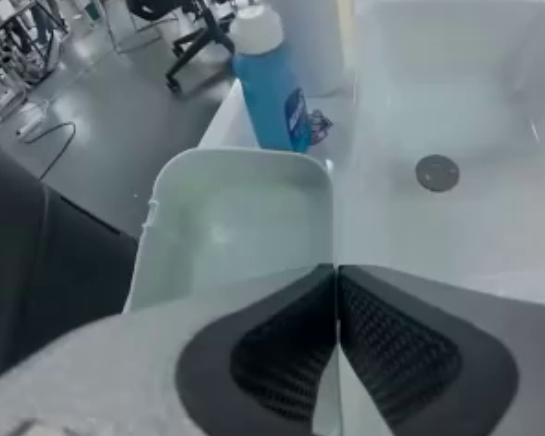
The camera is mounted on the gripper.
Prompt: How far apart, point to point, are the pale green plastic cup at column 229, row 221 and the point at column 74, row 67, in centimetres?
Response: about 298.2 centimetres

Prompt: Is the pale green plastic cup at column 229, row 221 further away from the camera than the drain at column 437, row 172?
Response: no

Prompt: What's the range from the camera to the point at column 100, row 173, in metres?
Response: about 1.191 metres

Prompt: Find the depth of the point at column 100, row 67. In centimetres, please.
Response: about 186.2 centimetres

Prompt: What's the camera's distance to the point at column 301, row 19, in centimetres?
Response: about 16.7 centimetres

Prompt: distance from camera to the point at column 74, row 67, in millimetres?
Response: about 2121 millimetres

